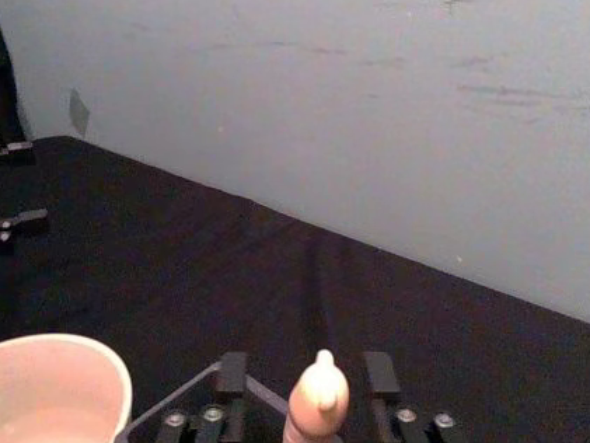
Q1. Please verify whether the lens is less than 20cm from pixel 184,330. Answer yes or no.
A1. No

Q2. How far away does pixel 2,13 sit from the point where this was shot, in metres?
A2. In this image, the depth of pixel 2,13 is roughly 0.864m.

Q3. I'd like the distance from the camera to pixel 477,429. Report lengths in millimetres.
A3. Pixel 477,429 lies at roughly 340mm from the camera.

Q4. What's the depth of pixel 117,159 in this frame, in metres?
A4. Pixel 117,159 lies at roughly 0.762m from the camera.

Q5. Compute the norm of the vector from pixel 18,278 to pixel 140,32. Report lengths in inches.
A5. The distance separating pixel 18,278 and pixel 140,32 is roughly 12.2in.

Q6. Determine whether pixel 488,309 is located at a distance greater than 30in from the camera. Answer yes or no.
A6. No

